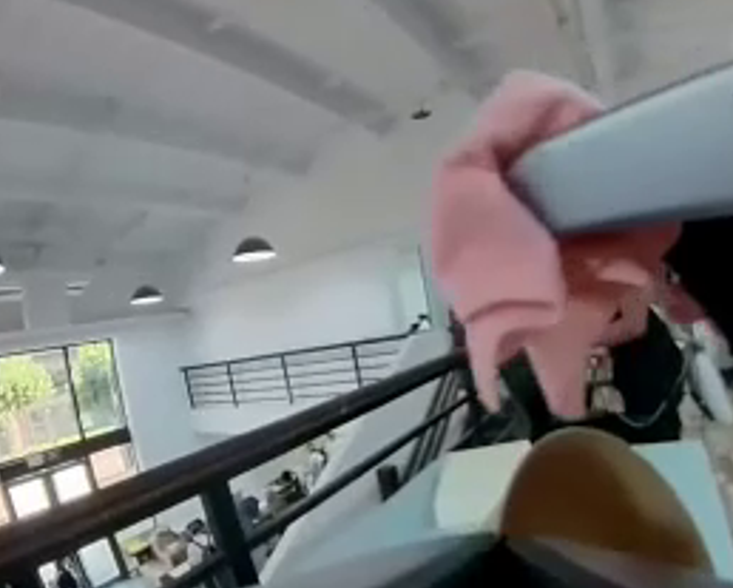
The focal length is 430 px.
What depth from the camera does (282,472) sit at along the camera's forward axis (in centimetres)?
920.3

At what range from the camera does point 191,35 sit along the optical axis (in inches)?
132.28

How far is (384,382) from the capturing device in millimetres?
1515

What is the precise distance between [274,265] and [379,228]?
1.784 meters

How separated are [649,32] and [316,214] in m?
4.702

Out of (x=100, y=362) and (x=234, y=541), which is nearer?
(x=234, y=541)

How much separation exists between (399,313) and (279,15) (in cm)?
370.7

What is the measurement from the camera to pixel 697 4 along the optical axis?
2.625 m

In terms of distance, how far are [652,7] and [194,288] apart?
7447 mm

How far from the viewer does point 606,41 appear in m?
3.361

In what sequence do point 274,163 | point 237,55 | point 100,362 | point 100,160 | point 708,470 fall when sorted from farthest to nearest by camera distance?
point 100,362 → point 274,163 → point 100,160 → point 237,55 → point 708,470

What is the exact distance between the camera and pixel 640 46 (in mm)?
3447

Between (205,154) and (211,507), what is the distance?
498.9 centimetres

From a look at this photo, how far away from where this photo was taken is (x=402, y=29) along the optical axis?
3316mm

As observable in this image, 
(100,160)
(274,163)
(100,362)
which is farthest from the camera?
(100,362)

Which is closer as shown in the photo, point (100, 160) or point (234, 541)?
point (234, 541)

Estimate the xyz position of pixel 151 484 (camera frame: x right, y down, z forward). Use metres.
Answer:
(-0.431, 0.357, 0.796)

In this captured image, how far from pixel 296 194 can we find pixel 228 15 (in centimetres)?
319.4

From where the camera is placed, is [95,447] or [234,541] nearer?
[234,541]

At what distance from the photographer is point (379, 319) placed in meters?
5.910

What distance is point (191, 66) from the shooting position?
3844 mm

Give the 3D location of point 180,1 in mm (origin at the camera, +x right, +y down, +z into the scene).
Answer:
(-1530, -2221, 3044)

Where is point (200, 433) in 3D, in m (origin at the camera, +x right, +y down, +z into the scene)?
(-2.989, 2.378, 7.486)
